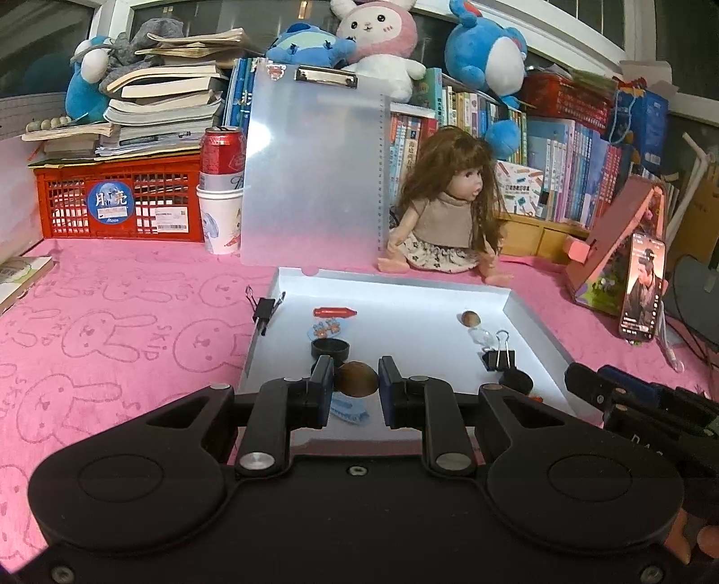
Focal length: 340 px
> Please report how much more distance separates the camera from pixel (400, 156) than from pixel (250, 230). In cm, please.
8.2 centimeters.
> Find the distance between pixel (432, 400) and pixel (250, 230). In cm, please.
42.4 centimeters.
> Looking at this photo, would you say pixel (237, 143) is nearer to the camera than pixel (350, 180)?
Yes.
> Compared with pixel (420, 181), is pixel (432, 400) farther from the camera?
No.
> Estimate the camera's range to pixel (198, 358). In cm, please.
27.5 centimeters.
